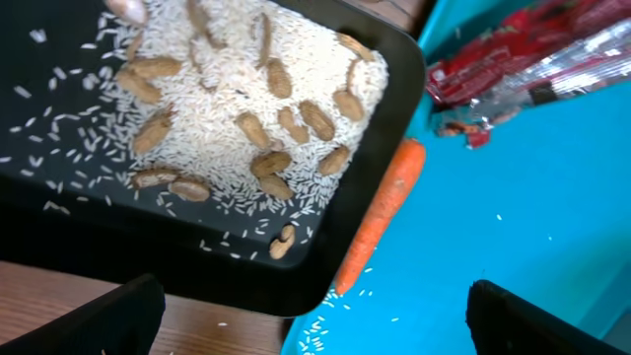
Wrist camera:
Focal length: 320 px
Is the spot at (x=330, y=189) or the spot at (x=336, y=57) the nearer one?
spot at (x=336, y=57)
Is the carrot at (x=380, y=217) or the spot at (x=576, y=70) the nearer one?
spot at (x=576, y=70)
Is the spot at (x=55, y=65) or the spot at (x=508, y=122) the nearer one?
spot at (x=55, y=65)
